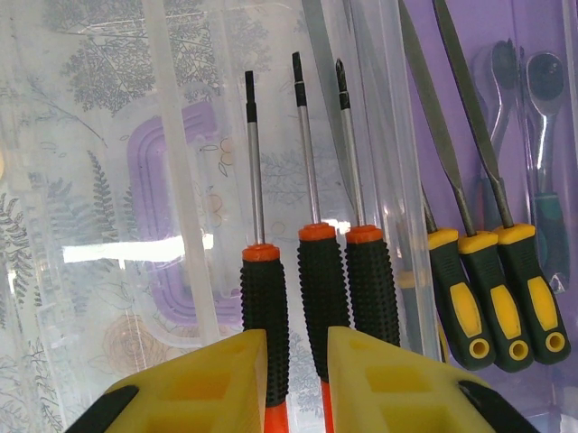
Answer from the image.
**If I widen the canvas only on the side where the ratchet wrench near (542, 99) lies relative to the gripper, do I extend the right or left edge?**
Right.

**A hand sweeping in sideways from the left side of the frame would come level with which one first, the purple handle near (163, 207) or the ratchet wrench near (542, 99)?**
The purple handle.

